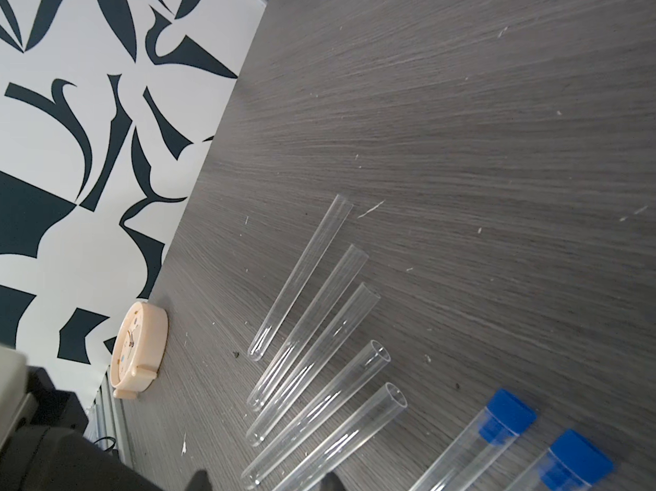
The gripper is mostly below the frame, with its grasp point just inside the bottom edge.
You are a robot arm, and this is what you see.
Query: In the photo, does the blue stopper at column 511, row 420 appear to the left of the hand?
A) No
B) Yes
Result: A
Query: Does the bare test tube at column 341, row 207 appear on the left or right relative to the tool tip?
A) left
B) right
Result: B
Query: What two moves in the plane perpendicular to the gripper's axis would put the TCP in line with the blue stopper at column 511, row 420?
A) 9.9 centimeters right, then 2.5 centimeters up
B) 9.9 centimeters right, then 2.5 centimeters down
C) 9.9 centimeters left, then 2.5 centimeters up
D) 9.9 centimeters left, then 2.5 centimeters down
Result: B
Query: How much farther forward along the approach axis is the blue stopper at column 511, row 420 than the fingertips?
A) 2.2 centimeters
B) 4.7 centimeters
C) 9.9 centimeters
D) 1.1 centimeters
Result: B
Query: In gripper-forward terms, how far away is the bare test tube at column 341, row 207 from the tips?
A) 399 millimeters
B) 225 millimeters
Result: B
